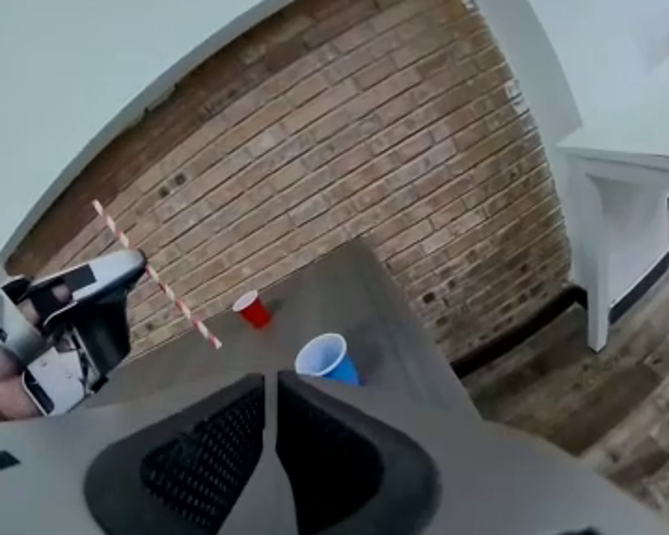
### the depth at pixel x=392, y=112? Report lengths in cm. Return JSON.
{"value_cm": 78.1}

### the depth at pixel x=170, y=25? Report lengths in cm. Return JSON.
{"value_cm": 48.0}

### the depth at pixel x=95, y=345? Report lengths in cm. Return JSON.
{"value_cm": 19.8}

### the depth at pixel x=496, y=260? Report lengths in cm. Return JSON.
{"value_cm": 102.6}

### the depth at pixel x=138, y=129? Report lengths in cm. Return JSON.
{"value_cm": 67.8}

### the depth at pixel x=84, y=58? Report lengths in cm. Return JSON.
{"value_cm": 45.9}

